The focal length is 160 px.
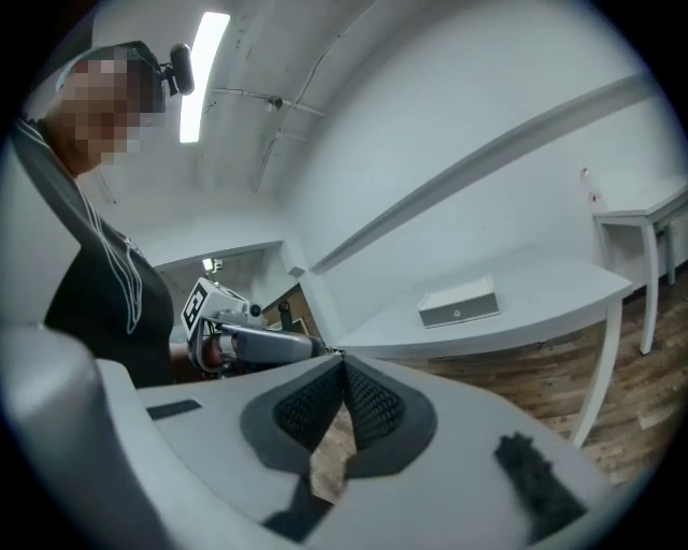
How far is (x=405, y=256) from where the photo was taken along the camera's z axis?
1522 mm

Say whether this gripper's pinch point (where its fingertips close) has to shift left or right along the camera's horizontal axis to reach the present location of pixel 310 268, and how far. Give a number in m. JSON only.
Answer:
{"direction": "left", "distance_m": 0.555}

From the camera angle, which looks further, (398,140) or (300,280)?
(300,280)

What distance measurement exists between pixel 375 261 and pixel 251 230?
2.014 metres

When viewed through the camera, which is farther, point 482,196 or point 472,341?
point 482,196

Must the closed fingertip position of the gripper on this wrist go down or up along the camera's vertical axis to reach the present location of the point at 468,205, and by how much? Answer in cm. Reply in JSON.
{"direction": "up", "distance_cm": 57.2}

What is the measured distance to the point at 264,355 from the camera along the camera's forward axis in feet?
0.483

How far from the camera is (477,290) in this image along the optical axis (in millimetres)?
395

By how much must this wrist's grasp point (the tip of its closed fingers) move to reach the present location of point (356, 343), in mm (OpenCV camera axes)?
(57, 240, 543)

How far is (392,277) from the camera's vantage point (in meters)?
1.699

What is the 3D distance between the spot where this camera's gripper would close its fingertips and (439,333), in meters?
0.442

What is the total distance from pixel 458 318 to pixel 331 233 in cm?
180.2

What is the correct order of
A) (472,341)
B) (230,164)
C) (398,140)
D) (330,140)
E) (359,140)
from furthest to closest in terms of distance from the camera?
(230,164) → (330,140) → (359,140) → (398,140) → (472,341)

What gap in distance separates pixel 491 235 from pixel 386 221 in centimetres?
95.2

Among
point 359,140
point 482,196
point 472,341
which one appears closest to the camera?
point 472,341

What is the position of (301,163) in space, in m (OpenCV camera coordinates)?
(-0.641, -1.638, 2.110)

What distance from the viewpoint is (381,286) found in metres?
1.847

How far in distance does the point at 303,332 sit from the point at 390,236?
3.069m

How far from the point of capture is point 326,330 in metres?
2.632

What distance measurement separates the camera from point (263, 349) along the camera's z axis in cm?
14.9

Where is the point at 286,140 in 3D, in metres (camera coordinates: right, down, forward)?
(-0.794, -1.828, 1.782)

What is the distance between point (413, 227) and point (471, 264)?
0.596 m

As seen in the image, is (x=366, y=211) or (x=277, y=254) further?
(x=277, y=254)

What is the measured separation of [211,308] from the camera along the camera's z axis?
0.582 feet

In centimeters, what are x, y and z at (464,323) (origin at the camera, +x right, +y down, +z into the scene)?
(34.3, 14.4, 39.0)

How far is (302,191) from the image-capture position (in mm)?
2253

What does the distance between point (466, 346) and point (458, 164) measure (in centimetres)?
123.5
